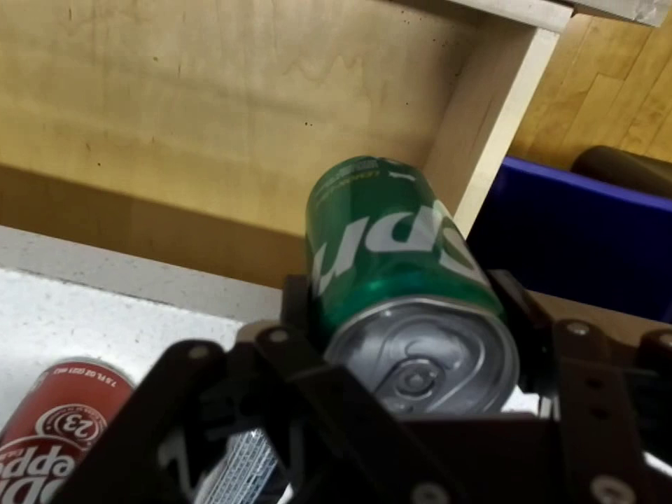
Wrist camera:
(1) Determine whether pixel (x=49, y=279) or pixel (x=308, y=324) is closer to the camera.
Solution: pixel (x=308, y=324)
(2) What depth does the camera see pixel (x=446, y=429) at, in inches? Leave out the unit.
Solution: 3.8
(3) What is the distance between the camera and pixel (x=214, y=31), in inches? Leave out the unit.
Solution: 12.7
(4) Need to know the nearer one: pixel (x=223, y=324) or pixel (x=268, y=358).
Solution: pixel (x=268, y=358)
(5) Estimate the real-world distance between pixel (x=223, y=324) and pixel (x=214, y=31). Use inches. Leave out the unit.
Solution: 7.6
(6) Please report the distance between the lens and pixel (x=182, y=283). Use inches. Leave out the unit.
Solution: 9.9
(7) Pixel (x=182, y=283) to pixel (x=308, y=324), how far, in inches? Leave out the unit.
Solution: 5.1
